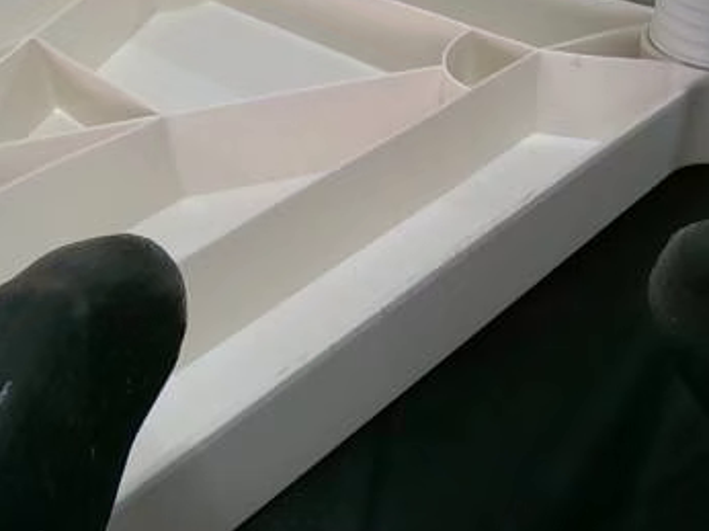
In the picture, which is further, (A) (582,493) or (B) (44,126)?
(B) (44,126)

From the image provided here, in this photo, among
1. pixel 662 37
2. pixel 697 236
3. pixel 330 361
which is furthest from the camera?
pixel 662 37

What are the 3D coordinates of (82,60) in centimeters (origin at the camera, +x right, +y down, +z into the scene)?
(-10.8, -8.2, 32.6)

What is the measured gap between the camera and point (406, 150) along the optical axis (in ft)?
0.708

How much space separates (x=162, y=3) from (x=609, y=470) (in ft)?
0.917

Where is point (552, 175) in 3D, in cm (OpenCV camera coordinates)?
(5.7, -2.6, 23.8)

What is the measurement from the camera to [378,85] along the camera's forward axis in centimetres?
24.2

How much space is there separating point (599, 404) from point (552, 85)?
9.9 centimetres

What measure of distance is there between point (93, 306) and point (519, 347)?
0.503ft

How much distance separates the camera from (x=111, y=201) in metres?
0.228

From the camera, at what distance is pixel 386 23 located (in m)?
0.295

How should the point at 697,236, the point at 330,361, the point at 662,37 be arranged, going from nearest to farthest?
the point at 697,236
the point at 330,361
the point at 662,37

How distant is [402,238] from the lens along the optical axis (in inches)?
8.51

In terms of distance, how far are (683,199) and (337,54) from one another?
14.2 cm

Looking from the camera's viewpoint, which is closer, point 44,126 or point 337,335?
point 337,335

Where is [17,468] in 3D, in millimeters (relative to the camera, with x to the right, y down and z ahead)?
(-26, 15, 64)

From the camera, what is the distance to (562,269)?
9.29 inches

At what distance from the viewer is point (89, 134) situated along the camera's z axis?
226mm

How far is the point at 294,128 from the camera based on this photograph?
0.792ft

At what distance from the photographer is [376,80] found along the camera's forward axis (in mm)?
241

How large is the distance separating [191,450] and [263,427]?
0.055 ft

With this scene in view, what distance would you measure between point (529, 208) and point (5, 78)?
18.8 centimetres

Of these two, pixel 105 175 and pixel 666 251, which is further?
pixel 105 175
